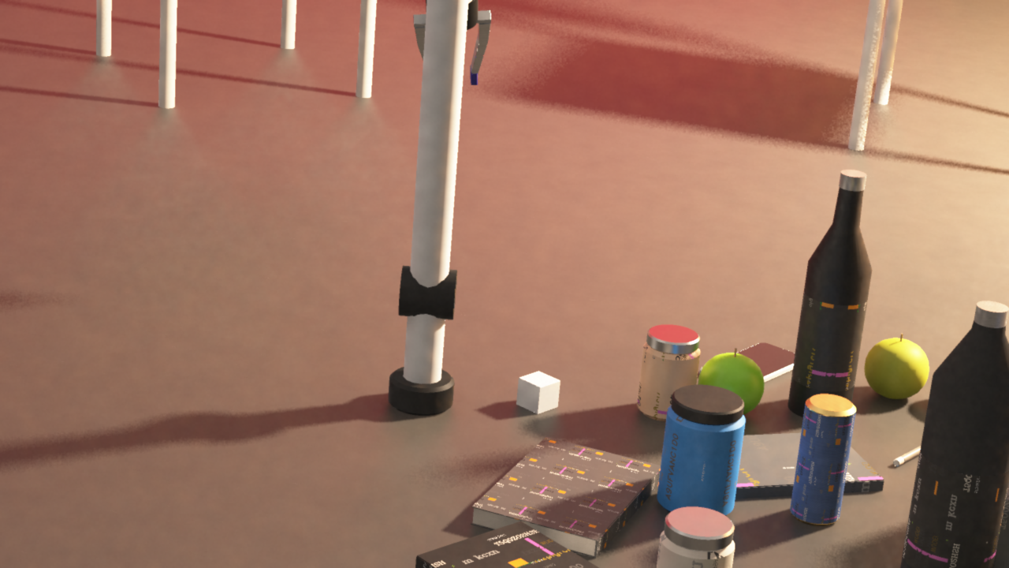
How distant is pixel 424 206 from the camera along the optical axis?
84.86 inches

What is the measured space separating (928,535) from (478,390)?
2.113ft

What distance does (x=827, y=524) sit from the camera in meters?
2.049

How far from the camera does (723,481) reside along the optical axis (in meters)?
2.026

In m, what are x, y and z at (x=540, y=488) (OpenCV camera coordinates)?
(0.038, 0.216, 2.038)

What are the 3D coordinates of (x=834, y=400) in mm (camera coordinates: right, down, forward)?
(349, 123, 2035)

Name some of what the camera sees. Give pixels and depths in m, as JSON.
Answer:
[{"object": "bottle", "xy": [833, 304], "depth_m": 2.267}]

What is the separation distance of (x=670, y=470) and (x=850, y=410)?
0.650 ft

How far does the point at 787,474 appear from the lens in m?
2.136

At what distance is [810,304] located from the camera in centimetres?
228.5

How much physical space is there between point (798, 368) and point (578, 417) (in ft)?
0.910

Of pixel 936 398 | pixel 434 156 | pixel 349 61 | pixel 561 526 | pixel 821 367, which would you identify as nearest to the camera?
pixel 936 398

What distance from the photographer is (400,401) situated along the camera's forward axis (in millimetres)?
2238

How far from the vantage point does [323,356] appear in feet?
7.827

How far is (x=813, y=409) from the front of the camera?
2.014 m

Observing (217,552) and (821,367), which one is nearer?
(217,552)

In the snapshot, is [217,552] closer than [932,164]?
Yes

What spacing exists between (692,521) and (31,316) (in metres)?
1.059
